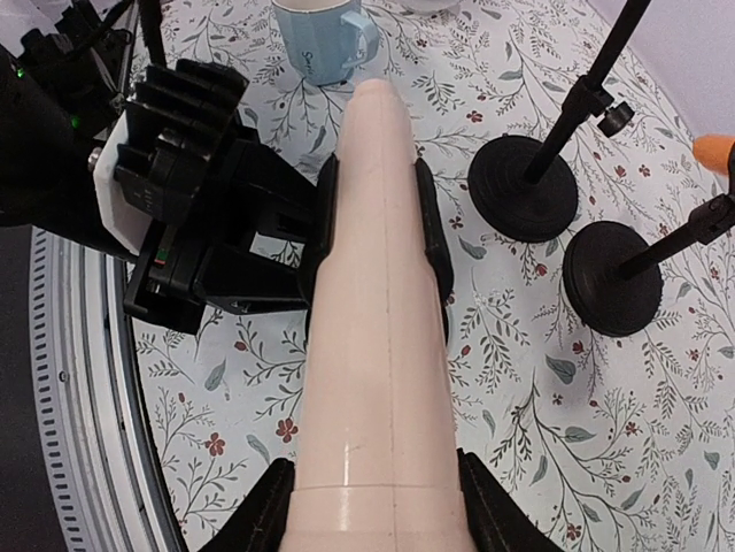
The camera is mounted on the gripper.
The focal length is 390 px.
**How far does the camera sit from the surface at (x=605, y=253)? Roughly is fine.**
31 cm

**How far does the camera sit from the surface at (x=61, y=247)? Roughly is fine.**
33 cm

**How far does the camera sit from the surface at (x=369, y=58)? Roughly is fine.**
32 cm

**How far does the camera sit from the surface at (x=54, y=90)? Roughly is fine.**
15 cm

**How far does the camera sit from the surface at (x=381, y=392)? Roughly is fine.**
7 cm

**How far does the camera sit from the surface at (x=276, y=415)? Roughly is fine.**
29 cm

